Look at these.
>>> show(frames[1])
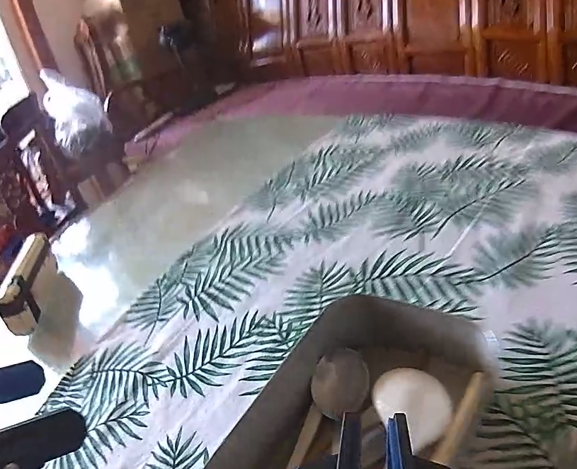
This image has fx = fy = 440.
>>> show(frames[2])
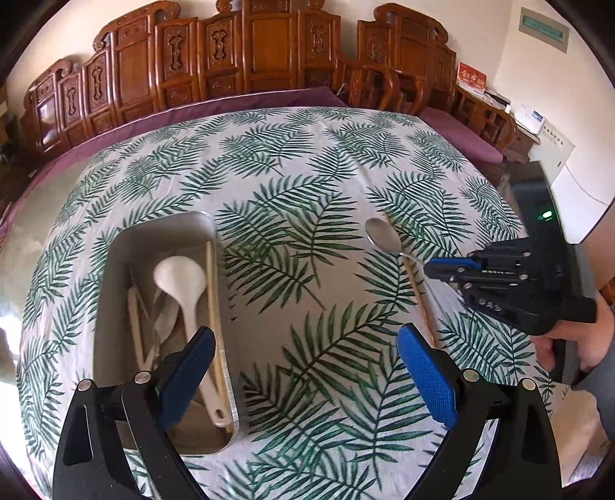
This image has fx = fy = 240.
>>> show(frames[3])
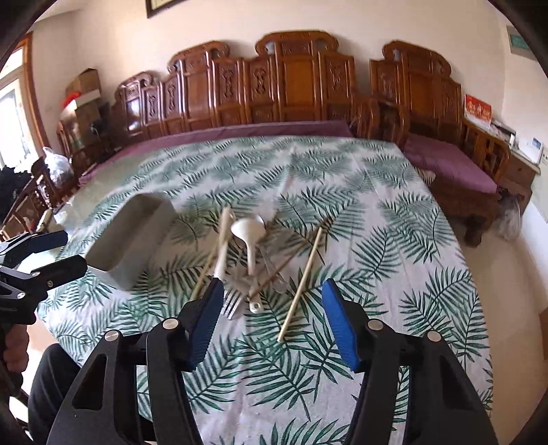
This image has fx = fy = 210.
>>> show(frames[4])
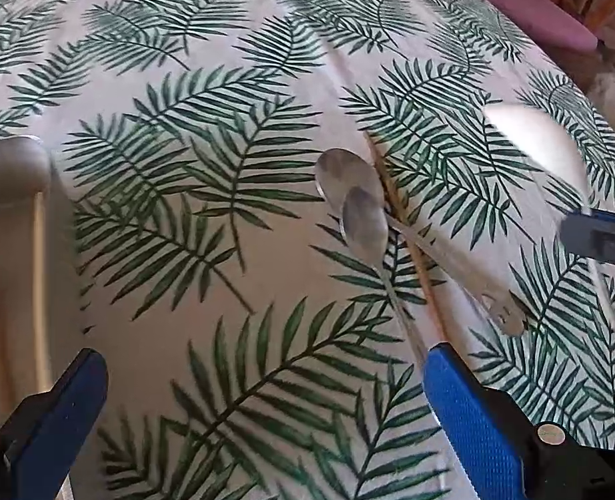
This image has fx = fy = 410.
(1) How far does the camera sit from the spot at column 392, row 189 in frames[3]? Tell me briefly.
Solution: About 414 mm from the camera.
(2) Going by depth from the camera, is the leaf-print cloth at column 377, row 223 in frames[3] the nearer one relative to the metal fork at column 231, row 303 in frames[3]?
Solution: no
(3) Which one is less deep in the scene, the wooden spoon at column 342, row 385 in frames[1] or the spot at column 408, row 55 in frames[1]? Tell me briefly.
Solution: The wooden spoon at column 342, row 385 in frames[1], I think.
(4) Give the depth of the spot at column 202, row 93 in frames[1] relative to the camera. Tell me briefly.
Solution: 1820 mm, roughly.
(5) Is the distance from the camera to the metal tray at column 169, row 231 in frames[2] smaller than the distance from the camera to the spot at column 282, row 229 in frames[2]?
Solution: yes
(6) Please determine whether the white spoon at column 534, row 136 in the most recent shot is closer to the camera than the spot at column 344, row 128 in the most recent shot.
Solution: yes
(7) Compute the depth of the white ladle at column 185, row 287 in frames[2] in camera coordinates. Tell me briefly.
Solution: I'd estimate 191 mm.
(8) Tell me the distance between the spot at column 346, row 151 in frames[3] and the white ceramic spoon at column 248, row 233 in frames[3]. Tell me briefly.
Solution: I get 429 mm.
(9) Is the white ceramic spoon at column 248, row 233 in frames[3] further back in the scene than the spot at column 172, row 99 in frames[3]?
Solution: no
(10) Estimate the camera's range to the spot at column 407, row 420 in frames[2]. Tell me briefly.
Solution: I'd say 163 mm.
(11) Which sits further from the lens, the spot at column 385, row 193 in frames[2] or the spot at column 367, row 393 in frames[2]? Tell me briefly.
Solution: The farther one is the spot at column 385, row 193 in frames[2].
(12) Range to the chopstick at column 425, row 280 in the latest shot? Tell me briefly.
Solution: Somewhere near 231 mm.
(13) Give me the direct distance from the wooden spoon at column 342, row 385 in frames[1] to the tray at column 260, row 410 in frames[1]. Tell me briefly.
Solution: My estimate is 59 mm.
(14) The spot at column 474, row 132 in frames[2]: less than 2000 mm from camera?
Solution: yes
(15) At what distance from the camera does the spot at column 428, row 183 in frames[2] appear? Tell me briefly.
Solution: That's 362 mm.
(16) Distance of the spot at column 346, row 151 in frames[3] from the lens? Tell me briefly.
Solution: It's about 567 mm away.
